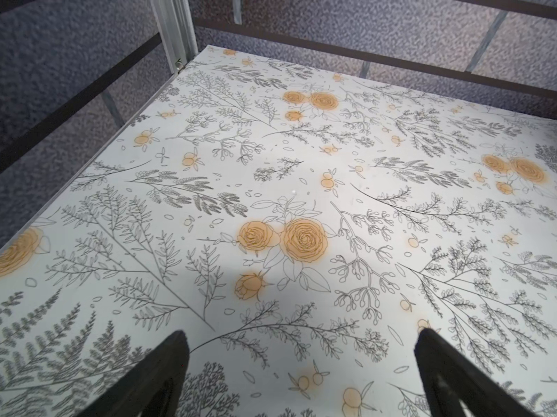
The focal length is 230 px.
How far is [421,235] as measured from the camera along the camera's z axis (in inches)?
7.99

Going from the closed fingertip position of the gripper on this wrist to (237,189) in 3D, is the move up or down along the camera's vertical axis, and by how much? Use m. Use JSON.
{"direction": "up", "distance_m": 0.066}

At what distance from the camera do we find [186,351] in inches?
4.06

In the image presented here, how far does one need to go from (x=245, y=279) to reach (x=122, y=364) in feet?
0.273

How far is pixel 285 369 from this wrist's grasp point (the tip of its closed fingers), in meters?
0.069

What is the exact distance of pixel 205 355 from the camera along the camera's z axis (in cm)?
15.2

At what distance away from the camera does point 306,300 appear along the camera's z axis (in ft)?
0.560

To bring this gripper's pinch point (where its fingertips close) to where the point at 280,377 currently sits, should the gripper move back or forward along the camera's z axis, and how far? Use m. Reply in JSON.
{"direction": "forward", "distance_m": 0.050}

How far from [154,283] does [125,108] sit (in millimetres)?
266

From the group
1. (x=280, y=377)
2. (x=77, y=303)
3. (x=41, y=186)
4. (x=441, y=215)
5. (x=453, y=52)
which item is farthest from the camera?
(x=453, y=52)

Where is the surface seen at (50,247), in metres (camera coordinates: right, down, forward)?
(-0.167, 0.027, 0.190)

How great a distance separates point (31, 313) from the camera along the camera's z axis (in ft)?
0.539

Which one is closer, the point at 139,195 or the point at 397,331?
the point at 397,331

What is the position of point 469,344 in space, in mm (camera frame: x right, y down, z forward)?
(135, 90, 155)

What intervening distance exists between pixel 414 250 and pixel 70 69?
0.374 meters

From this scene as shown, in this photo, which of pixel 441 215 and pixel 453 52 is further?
pixel 453 52

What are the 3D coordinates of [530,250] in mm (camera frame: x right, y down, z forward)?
(234, 37, 197)

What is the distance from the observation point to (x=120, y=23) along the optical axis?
0.302m

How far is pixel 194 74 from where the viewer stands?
33.1 centimetres

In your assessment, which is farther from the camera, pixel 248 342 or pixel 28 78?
pixel 28 78

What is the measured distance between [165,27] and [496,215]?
19.08 inches

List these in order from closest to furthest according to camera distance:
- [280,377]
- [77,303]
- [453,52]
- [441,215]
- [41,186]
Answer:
1. [280,377]
2. [77,303]
3. [441,215]
4. [41,186]
5. [453,52]

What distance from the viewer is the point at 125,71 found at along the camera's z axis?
0.324m

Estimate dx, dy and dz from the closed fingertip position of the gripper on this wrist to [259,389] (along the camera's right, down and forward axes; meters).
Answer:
(-0.020, 0.051, 0.047)

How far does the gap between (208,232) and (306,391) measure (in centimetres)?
12.7

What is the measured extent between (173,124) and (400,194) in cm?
25.5

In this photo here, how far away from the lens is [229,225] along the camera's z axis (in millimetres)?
204
